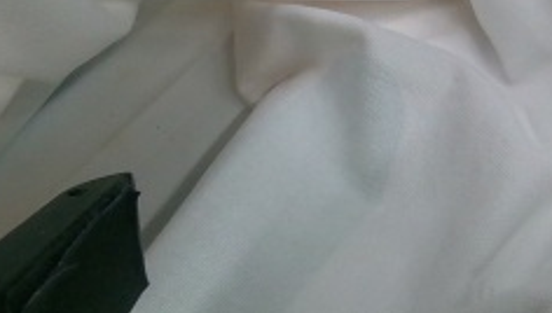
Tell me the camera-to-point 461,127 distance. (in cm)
14.2 cm.

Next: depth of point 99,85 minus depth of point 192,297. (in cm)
4.4 cm.

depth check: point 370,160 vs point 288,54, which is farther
Point 288,54.

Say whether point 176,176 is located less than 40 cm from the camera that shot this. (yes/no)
Yes.

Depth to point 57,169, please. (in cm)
17.3 cm.

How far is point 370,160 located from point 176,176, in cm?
6.6 cm.

